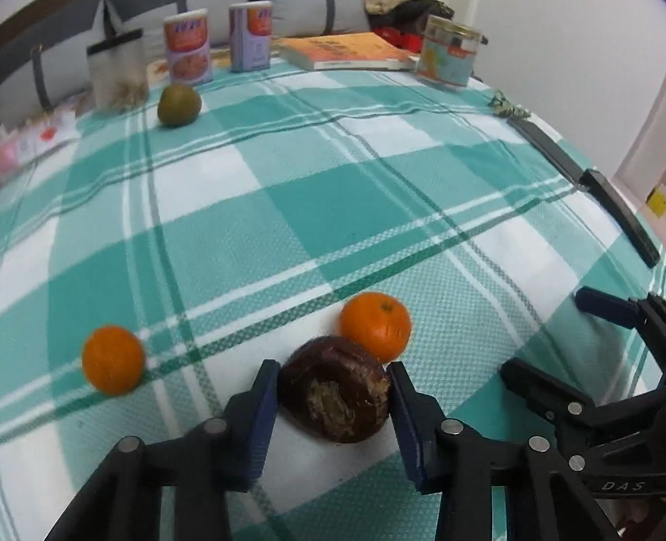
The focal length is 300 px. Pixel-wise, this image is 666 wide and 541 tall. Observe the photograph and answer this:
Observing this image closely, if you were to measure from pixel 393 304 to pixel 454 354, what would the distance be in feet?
0.146

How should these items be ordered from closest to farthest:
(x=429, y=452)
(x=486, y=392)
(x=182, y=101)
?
(x=429, y=452) < (x=486, y=392) < (x=182, y=101)

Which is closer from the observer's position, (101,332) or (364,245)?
(101,332)

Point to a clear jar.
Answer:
[117, 70]

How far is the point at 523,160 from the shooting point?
0.285m

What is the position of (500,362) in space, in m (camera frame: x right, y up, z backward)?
(0.089, -0.047, -0.135)

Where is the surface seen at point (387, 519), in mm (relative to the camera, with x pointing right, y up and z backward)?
(22, -99, -88)

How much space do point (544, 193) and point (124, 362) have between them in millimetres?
361

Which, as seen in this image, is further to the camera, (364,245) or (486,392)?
(364,245)

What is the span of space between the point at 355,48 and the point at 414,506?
1.951 ft

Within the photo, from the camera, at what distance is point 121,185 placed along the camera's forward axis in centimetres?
19.6

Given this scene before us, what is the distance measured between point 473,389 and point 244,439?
0.108m

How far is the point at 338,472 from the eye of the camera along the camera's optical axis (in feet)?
0.330

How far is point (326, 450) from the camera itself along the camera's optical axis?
10.6cm

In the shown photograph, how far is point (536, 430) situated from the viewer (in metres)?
0.112

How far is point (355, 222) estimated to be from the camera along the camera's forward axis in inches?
7.30

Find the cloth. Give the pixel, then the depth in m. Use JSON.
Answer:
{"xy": [286, 204], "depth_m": 0.190}

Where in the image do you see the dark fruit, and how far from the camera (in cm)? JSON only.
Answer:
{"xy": [338, 396], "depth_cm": 9.8}

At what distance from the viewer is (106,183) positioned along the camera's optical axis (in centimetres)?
19.8

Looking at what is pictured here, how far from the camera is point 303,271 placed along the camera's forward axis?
0.159m
